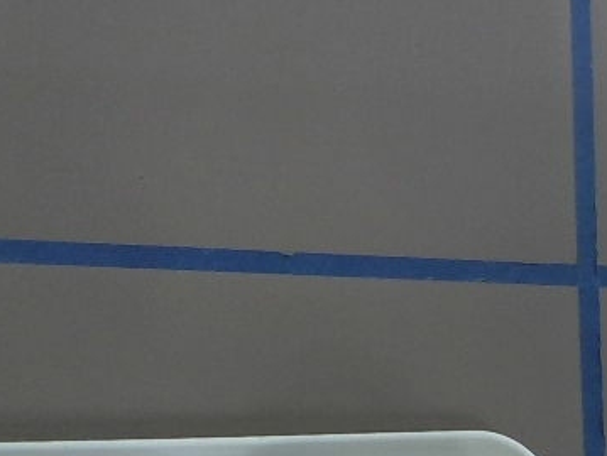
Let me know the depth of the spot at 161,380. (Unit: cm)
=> 32.4
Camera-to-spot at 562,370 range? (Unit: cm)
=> 32.9
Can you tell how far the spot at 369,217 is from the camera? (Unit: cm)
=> 34.0
